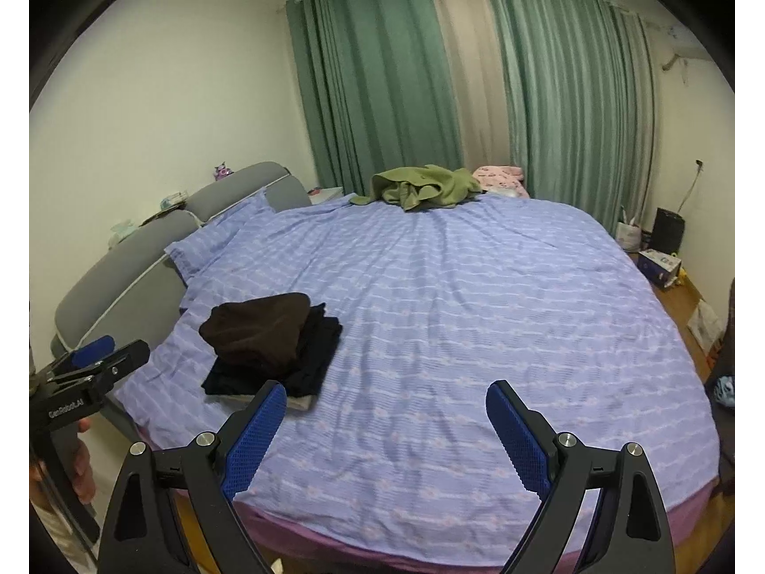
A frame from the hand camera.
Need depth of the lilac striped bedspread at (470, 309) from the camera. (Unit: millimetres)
Approx. 714 millimeters.
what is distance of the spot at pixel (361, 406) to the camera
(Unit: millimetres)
Approx. 548 millimeters.
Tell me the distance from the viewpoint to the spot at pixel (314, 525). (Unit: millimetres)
Approx. 367 millimeters.
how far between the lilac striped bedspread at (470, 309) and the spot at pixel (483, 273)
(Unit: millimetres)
Approx. 181 millimeters.
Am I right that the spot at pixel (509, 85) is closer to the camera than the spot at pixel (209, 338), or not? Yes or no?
No.
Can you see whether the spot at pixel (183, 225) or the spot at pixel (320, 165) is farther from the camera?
The spot at pixel (320, 165).
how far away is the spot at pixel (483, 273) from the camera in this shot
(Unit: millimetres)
Approx. 832 millimeters.
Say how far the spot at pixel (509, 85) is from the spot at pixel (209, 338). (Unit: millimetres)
Approx. 2405 millimeters.
